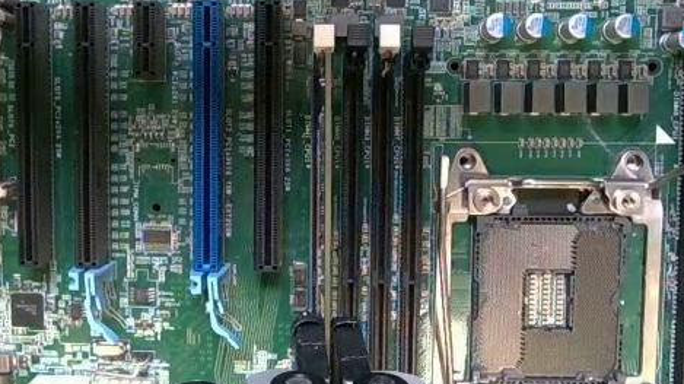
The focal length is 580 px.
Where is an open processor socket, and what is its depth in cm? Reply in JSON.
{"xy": [547, 298], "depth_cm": 19.5}
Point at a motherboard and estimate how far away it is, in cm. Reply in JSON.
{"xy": [162, 124], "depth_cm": 20.0}
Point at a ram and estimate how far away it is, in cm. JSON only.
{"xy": [323, 181], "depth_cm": 19.5}
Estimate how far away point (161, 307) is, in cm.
20.3
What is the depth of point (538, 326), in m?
0.195
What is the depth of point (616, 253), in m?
0.193
